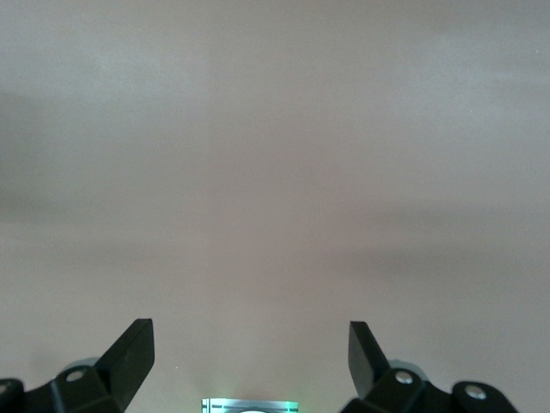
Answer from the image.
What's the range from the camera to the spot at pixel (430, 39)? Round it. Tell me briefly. It's roughly 0.51 metres from the lens.
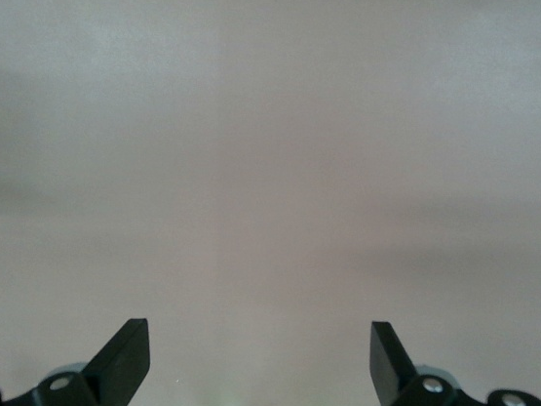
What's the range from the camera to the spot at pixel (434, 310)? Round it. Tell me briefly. It's roughly 0.60 metres from the lens.
